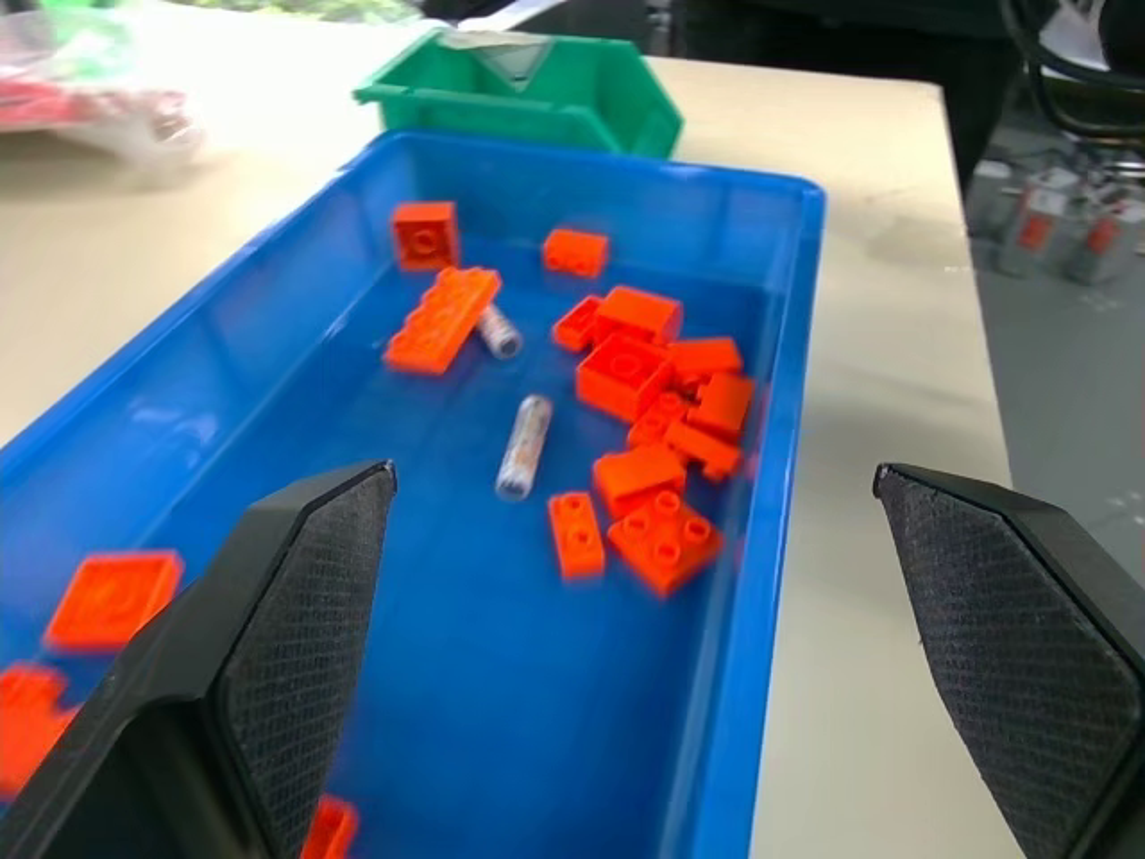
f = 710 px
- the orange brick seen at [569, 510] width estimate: 0.014 m.
